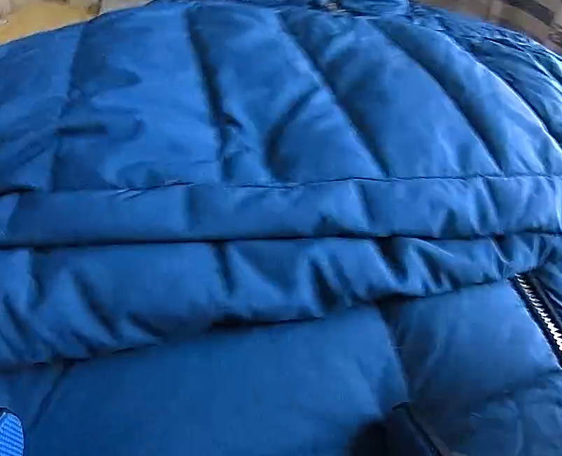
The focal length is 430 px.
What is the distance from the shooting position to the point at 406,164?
127mm

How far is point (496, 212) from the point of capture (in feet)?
0.409

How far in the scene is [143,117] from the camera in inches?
4.99

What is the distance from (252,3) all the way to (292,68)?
0.160 meters

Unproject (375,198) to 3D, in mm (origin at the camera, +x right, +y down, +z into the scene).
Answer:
(26, -8, 117)

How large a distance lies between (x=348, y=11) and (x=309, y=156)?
20.7cm

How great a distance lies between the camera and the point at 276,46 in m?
0.162

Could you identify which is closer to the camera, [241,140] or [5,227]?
[5,227]

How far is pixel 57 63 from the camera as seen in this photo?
145 millimetres

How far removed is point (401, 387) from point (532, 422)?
44mm

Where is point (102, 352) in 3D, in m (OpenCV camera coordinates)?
(-0.045, 0.031, 0.100)

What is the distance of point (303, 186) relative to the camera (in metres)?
0.115

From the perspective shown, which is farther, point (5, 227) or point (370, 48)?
point (370, 48)

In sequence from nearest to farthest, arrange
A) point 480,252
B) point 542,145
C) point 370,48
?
point 480,252 < point 542,145 < point 370,48

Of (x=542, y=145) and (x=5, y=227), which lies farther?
(x=542, y=145)

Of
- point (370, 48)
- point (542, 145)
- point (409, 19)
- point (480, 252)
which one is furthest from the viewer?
point (409, 19)

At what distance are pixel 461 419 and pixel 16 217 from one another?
0.133 m

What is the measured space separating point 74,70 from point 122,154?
54 millimetres

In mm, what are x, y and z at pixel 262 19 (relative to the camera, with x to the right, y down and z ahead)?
(-5, -95, 180)

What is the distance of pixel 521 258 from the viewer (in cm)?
12.9

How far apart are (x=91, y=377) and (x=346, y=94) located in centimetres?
12.1

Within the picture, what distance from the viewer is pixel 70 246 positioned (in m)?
0.103

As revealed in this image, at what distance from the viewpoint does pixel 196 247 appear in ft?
0.350
